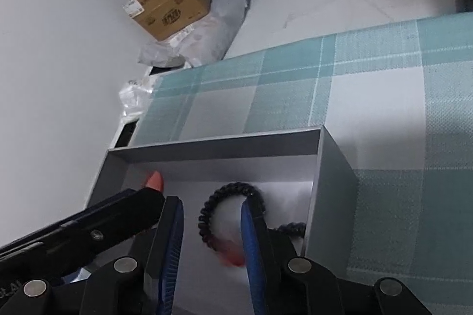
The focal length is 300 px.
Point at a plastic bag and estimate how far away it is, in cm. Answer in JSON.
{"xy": [204, 41], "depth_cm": 103.1}
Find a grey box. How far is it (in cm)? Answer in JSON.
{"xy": [300, 172], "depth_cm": 17.4}
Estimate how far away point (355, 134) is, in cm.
18.0
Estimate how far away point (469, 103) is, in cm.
13.2
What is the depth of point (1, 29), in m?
0.808
